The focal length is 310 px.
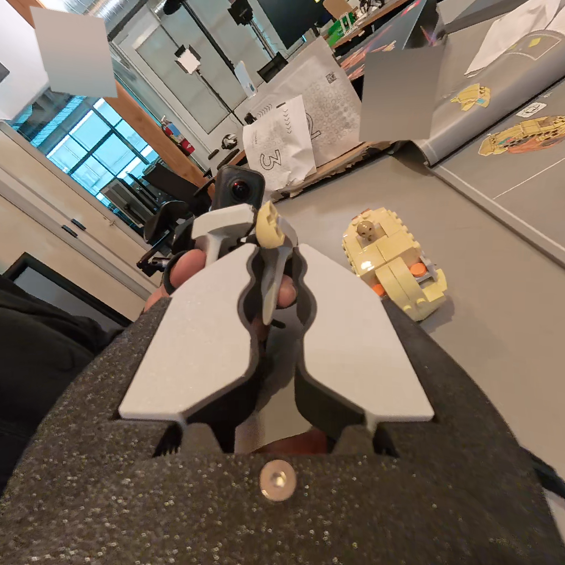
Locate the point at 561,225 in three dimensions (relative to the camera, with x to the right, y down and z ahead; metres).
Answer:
(0.157, -0.033, 0.175)

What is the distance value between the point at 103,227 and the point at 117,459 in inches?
165.48

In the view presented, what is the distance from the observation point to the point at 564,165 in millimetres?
198

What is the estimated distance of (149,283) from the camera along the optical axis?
3.599 metres

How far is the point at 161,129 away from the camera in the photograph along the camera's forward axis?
2.729 m

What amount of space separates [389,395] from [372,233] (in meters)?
0.125

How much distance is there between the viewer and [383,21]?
2593mm

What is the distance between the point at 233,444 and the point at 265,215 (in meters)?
0.177

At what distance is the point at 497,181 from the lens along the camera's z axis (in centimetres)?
22.5

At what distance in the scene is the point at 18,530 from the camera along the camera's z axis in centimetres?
4.8

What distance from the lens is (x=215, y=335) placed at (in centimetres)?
8.1

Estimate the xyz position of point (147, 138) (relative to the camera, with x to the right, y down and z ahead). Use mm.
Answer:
(-1249, -1333, 2709)

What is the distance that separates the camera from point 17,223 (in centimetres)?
255.2

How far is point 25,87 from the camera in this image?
3.305 m

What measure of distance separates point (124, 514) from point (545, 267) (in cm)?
21.1

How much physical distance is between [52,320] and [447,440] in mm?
351

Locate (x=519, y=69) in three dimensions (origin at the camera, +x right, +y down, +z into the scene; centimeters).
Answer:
(19.1, -17.4, 24.4)
